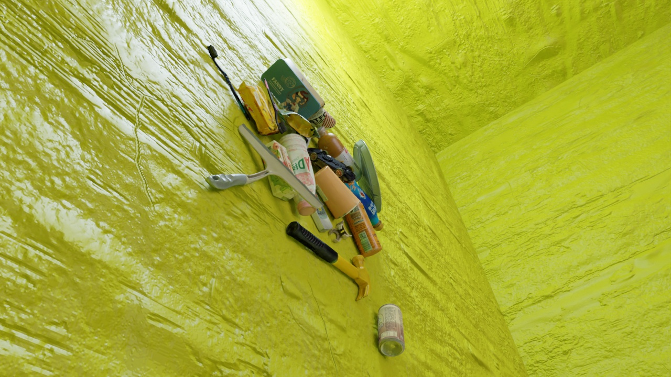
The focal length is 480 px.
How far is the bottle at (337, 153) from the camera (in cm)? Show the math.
Endpoints: (318, 128), (360, 177)
Physical span: about 18.7 cm
Span in pixels = sqrt((360 - 318)^2 + (177 - 128)^2) = 65 px
Depth = focal length * physical span / span in pixels = 480 * 18.7 / 65 = 138.1 cm
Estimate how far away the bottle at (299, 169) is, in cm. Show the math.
Endpoints: (290, 133), (311, 214)
Physical span: about 18.7 cm
Span in pixels = sqrt((311 - 290)^2 + (214 - 133)^2) = 84 px
Depth = focal length * physical span / span in pixels = 480 * 18.7 / 84 = 106.9 cm
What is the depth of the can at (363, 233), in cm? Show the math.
Endpoints: (353, 209), (373, 255)
Physical span: about 13.4 cm
Span in pixels = sqrt((373 - 353)^2 + (255 - 209)^2) = 50 px
Depth = focal length * physical span / span in pixels = 480 * 13.4 / 50 = 128.6 cm
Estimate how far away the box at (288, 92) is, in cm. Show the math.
Endpoints: (271, 65), (311, 115)
Physical span: about 17.3 cm
Span in pixels = sqrt((311 - 271)^2 + (115 - 65)^2) = 64 px
Depth = focal length * physical span / span in pixels = 480 * 17.3 / 64 = 129.8 cm
